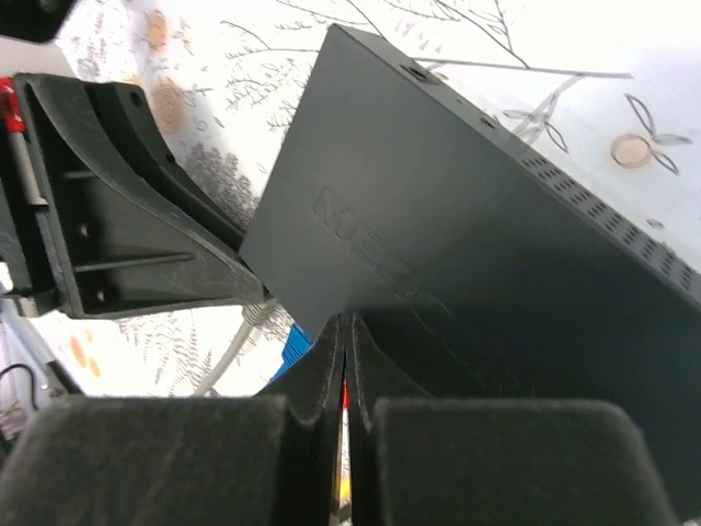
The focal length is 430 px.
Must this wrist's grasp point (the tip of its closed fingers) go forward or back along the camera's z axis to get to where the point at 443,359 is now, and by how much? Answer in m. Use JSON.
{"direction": "back", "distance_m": 0.023}

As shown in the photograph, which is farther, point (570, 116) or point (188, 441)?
point (570, 116)

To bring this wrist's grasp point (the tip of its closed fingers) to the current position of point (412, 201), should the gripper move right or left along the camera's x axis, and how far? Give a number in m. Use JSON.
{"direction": "right", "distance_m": 0.018}

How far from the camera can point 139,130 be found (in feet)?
0.65

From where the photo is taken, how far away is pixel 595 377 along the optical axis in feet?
0.34

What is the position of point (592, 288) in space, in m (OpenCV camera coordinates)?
(0.055, 0.005, 0.097)

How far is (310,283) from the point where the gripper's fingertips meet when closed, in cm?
1.9

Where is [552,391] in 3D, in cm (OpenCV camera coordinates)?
(5.1, 3.2, 10.9)

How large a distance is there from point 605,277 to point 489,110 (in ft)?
0.21

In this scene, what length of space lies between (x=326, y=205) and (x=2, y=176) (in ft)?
0.43

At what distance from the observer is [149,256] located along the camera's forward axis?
0.18 meters

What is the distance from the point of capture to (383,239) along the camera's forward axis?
129 mm

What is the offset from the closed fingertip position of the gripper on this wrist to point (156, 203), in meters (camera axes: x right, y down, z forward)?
(-0.079, -0.046, 0.028)

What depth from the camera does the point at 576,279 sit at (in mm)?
98

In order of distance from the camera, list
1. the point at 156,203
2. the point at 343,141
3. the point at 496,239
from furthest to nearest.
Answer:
1. the point at 156,203
2. the point at 343,141
3. the point at 496,239

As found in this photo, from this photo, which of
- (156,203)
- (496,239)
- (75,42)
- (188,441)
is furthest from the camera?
(75,42)

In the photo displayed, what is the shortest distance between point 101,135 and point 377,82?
0.407 feet

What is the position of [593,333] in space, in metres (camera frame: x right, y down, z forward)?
(0.057, 0.015, 0.100)

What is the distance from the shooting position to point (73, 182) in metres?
0.17

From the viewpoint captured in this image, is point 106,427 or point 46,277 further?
point 46,277

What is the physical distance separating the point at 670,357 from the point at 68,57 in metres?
0.38

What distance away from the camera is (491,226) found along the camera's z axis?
0.11 meters

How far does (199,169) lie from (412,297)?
0.16 metres

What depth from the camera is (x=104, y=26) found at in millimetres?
260

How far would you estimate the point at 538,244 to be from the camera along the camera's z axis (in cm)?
10.1

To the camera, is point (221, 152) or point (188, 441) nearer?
point (188, 441)
